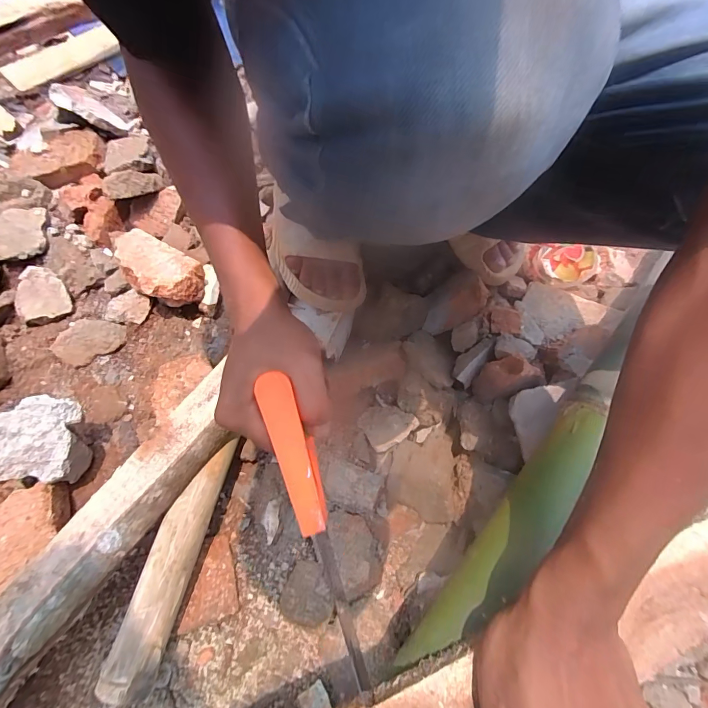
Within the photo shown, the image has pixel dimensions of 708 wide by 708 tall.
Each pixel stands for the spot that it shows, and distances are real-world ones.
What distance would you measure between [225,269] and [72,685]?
44.3 centimetres

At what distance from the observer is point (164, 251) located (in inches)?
21.56

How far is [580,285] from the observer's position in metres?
0.590

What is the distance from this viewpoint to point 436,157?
0.151m

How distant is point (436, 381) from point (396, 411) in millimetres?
67

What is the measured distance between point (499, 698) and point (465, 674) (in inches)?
1.23

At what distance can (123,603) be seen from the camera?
1.382 ft

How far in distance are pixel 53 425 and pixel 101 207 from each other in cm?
38.3

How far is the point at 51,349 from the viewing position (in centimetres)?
52.5

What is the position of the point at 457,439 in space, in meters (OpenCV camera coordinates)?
(0.145, 0.120, 0.546)

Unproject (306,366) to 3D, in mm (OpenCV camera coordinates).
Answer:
(-31, 8, 249)

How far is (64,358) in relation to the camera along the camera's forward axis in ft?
1.710

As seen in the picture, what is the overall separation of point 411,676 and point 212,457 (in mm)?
267

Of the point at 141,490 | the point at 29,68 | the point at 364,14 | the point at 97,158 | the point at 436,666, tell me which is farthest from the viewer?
the point at 29,68

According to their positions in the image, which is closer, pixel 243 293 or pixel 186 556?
pixel 243 293

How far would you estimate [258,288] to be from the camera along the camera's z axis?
28.3 centimetres

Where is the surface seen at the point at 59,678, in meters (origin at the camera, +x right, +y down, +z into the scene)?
(-0.294, 0.323, 0.386)

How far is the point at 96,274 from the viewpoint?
1.883 feet

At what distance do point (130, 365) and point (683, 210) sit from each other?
611 millimetres

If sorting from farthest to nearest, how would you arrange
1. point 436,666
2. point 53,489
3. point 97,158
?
point 97,158, point 53,489, point 436,666

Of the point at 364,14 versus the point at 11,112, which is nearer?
the point at 364,14

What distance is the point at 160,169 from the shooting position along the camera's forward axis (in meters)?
0.693

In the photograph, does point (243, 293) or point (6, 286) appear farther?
point (6, 286)
